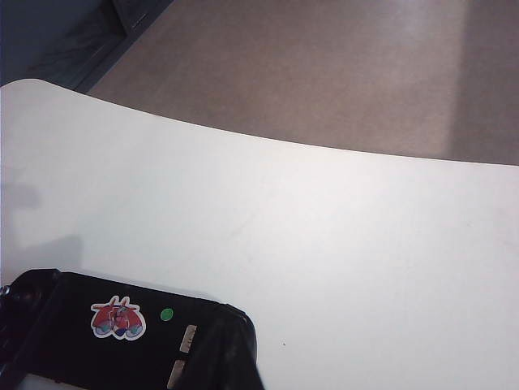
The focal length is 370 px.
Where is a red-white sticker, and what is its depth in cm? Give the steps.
Position in the image: (116, 318)
Edges: (92, 318), (143, 318)
Span in the image = 143 - 92 = 51 px
Physical span ≈ 4.1 cm
Distance from the camera = focal length × physical span / span in the image = 370 × 4.1 / 51 = 29.7 cm
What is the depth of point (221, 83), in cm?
152.5
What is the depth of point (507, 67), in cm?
148.4
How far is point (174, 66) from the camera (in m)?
1.604
